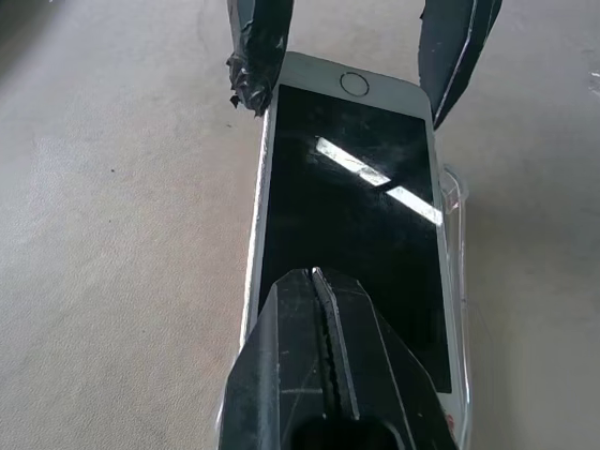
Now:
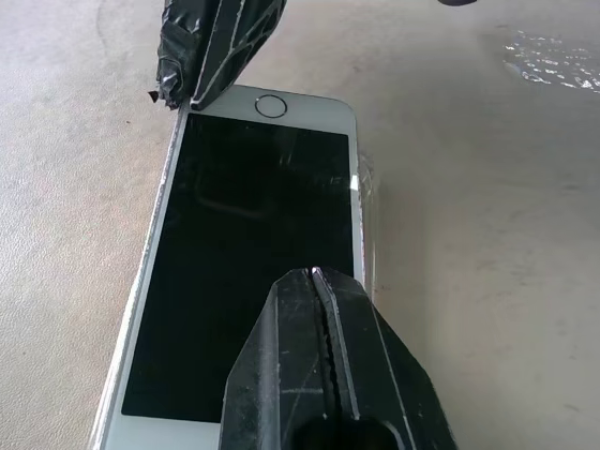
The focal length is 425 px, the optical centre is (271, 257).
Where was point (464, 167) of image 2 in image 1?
[545, 191]
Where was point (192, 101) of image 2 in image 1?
moved
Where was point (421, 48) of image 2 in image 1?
[505, 69]
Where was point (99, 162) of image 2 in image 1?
[204, 161]
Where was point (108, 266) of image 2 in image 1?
[216, 259]
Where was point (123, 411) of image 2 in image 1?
hidden
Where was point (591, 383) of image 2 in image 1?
out of view
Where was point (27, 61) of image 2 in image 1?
[135, 61]
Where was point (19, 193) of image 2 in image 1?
[134, 185]
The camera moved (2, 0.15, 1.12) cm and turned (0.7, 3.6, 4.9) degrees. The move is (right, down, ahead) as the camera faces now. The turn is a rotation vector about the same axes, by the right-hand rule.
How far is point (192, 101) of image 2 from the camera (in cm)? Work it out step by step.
In image 1: it moved, so can't triangulate
Estimated depth ≈ 11.7 cm
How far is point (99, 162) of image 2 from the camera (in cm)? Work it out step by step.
In image 1: (204, 161)
Lens distortion: small
Without the rotation = (204, 161) rotated by (-0.7, -3.6, -4.9) degrees = (169, 173)
Parallax in x = 169 - 99 = 70 px
Pixels from centre = 169 - 271 = -102 px
Depth = (focal length · move right - pixels from centre · move ahead) / parallax = (425 · 2 - (-102) · 1.12) / 70 = (850 - (-114.24)) / 70 = 964.24 / 70 = 13.8 cm
